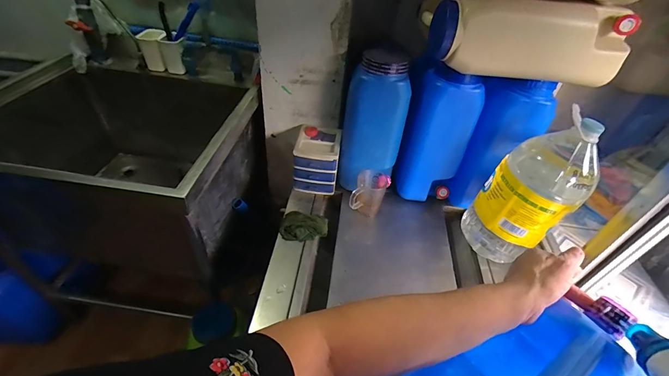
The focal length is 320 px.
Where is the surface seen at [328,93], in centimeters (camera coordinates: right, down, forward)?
(-1.7, -28.8, 96.6)

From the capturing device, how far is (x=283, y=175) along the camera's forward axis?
117.4 cm

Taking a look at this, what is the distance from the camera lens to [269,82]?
37.75 inches

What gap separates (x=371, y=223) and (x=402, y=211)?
0.113 metres

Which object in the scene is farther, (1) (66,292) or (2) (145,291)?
(2) (145,291)

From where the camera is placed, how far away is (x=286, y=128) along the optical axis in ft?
3.503

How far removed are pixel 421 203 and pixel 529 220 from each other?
0.327m

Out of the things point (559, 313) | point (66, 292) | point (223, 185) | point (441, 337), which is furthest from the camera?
point (66, 292)

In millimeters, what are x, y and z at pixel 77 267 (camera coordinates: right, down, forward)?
(-919, 286, 1136)

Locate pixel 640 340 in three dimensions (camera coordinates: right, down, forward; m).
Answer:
(0.296, 0.148, 0.308)

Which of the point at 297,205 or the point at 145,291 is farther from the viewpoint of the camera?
the point at 145,291

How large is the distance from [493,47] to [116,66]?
1202 mm

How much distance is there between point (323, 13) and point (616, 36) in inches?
26.59

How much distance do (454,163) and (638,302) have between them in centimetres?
58.8

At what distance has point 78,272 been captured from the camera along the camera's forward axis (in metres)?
1.148

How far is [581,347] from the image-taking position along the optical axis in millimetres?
310

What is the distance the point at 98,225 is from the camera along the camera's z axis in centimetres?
92.4

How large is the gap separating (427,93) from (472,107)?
0.121 m

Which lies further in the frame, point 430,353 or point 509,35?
point 509,35

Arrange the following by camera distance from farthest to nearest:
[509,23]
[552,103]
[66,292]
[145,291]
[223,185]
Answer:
[145,291]
[66,292]
[223,185]
[552,103]
[509,23]

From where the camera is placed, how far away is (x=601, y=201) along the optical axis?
1.030m

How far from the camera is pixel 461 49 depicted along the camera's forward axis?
2.231 ft

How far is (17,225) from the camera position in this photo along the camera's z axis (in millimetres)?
864
